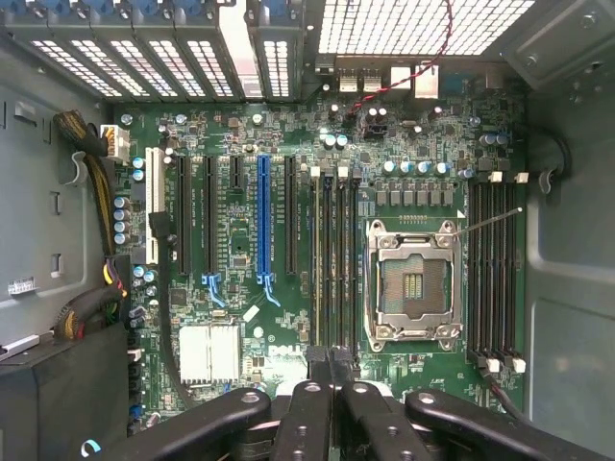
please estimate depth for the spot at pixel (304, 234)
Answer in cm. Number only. 29.7
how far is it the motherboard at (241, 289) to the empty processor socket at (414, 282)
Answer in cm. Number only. 13.6
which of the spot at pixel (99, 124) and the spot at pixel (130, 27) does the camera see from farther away spot at pixel (99, 124)
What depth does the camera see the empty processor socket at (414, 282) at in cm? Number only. 29.8
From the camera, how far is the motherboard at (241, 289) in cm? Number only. 29.6
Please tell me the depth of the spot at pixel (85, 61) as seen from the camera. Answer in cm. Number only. 22.1
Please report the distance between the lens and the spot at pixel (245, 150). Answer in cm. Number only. 29.4
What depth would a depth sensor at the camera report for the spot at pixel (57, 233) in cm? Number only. 23.4
